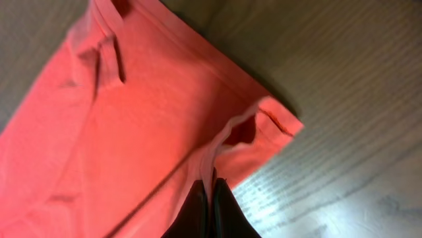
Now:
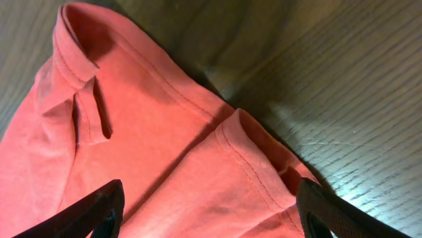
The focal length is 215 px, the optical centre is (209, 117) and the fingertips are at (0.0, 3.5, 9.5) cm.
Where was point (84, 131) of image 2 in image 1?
[103, 78]
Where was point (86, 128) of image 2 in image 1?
[105, 75]
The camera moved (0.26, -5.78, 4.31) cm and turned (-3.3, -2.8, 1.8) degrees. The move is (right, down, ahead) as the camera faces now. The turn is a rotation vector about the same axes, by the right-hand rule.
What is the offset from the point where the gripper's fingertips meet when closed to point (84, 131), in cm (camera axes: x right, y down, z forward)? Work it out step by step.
Same point in image 1: (103, 78)
Lens distortion: small
With the camera's turn undone = (103, 78) rotated by (3.3, 2.8, -1.8) degrees = (113, 69)
Parallax in y = 69 - 131 = -62 px
Pixels from centre = 69 - 117 = -48 px
Depth = (focal length * move down - pixels from centre * move ahead) / parallax = (215 * (-5.78) - (-48) * 4.31) / (-62) = (-1242.7 - (-206.88)) / (-62) = -1035.82 / (-62) = 16.7 cm
Right of the camera = (x - centre x) * depth / focal length = (84 - 209) * 16.7 / 215 = -9.7 cm
Down from the camera = (y - centre y) * depth / focal length = (131 - 117) * 16.7 / 215 = 1.1 cm
From the fingertips = (right, down, depth) - fingertips = (-9.7, 1.1, 16.7) - (0.0, 3.5, 9.5) = (-9.7, -2.4, 7.2) cm
Between the fingers? no
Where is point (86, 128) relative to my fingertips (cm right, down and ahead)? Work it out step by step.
Same point in image 1: (105, 75)
Lens distortion: small
With the camera's turn undone = (105, 75) rotated by (3.3, 2.8, -1.8) degrees = (115, 66)
Parallax in y = 66 - 128 = -62 px
Pixels from centre = 66 - 117 = -51 px
Depth = (focal length * move down - pixels from centre * move ahead) / parallax = (215 * (-5.78) - (-51) * 4.31) / (-62) = (-1242.7 - (-219.81)) / (-62) = -1022.89 / (-62) = 16.5 cm
Right of the camera = (x - centre x) * depth / focal length = (86 - 209) * 16.5 / 215 = -9.4 cm
Down from the camera = (y - centre y) * depth / focal length = (128 - 117) * 16.5 / 215 = 0.8 cm
From the fingertips = (right, down, depth) - fingertips = (-9.4, 0.8, 16.5) - (0.0, 3.5, 9.5) = (-9.4, -2.7, 7.0) cm
Between the fingers? no
